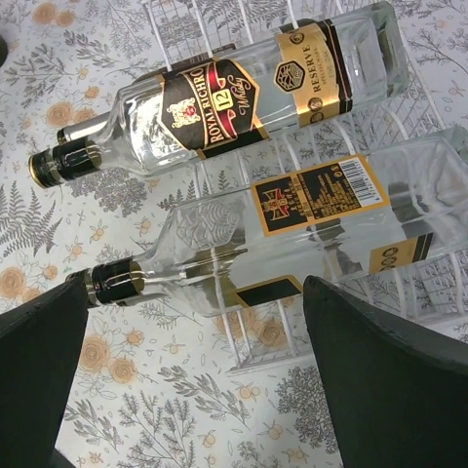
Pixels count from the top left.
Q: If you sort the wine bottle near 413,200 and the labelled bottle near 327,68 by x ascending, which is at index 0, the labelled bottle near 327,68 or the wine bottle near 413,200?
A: the labelled bottle
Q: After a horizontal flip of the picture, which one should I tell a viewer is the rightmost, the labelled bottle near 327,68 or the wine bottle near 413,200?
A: the labelled bottle
